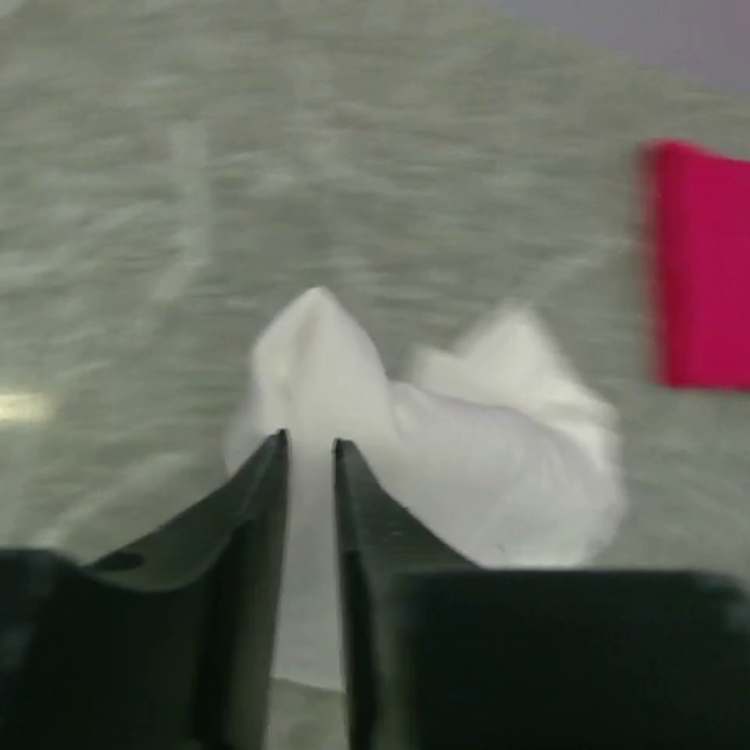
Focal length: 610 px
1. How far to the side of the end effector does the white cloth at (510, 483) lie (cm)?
11.5 cm to the right, approximately.
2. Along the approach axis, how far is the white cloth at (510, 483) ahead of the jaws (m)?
Something like 0.116 m.
